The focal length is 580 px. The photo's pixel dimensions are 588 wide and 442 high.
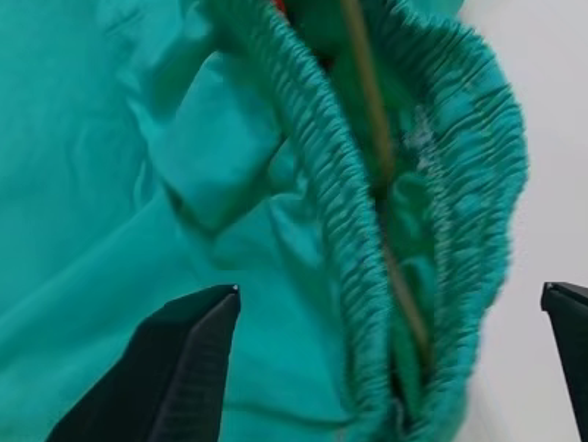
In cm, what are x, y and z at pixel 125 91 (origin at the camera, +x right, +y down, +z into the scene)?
(-5.5, -4.2, 19.4)

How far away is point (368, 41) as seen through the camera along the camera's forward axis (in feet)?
0.41

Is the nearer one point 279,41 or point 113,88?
point 279,41

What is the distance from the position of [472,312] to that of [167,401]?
0.184ft

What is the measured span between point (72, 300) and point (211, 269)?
0.125 ft

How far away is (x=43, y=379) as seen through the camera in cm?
15.3

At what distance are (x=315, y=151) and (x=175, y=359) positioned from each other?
58mm

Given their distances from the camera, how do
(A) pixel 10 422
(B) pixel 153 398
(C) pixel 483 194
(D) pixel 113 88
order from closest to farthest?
(B) pixel 153 398, (C) pixel 483 194, (A) pixel 10 422, (D) pixel 113 88

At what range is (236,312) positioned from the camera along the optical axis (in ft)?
0.32

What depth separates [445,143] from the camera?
111 millimetres

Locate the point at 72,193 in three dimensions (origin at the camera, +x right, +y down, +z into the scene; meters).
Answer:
(-0.070, -0.009, 0.188)

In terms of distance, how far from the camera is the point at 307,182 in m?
0.12

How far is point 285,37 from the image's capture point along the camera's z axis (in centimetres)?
12.1

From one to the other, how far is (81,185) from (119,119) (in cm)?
2.5

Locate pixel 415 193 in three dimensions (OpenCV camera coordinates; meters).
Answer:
(0.025, -0.006, 0.116)

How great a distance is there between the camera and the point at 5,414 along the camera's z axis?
0.15m

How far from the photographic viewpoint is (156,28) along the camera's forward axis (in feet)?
0.60

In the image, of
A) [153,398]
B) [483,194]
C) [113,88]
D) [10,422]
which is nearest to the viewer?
[153,398]

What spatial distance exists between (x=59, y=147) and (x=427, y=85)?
131 millimetres

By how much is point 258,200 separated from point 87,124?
71 millimetres

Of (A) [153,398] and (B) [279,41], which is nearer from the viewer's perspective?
(A) [153,398]

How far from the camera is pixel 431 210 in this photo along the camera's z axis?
112mm

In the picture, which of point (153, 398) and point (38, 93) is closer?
point (153, 398)
